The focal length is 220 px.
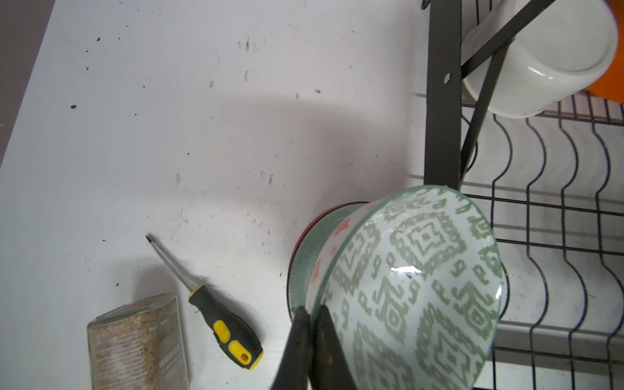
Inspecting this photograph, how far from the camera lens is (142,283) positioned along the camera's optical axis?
218 millimetres

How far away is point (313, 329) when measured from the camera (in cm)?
8.0

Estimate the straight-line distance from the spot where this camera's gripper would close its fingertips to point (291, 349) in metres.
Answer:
0.025

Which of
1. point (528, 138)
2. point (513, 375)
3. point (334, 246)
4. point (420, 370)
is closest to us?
point (334, 246)

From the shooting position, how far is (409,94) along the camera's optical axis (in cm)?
25.4

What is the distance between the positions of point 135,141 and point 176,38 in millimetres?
124

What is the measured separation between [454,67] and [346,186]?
0.447 feet

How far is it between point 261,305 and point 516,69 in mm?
304

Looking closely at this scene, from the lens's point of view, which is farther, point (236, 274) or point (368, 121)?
point (368, 121)

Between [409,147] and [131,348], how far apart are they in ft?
0.984

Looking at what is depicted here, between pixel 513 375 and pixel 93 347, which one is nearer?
pixel 93 347

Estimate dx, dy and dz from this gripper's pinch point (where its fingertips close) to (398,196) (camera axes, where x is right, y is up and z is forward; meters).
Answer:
(0.040, 0.048, 0.005)

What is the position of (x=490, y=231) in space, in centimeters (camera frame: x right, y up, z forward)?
(10.0, -2.2, 12.1)

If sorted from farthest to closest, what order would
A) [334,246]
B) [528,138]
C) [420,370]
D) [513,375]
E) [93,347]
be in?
[528,138] > [513,375] > [93,347] > [420,370] > [334,246]

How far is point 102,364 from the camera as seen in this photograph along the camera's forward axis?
0.161m

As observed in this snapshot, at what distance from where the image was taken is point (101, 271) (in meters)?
0.218

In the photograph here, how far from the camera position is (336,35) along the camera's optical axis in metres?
0.264

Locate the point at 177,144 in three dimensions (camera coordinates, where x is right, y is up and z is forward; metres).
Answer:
(-0.146, 0.046, 0.240)

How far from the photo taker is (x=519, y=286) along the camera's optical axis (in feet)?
0.716

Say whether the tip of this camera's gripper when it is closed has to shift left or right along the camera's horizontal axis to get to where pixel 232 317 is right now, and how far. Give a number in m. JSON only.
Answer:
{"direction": "left", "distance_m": 0.071}

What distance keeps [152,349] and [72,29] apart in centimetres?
34.3

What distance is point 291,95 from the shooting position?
251mm

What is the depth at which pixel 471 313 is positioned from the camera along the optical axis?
13.1cm

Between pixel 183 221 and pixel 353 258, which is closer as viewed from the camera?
pixel 353 258

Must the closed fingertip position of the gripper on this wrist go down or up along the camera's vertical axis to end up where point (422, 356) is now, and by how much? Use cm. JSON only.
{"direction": "down", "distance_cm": 4.4}

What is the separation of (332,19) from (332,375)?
318 millimetres

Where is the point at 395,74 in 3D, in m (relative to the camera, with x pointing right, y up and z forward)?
(0.099, 0.127, 0.257)
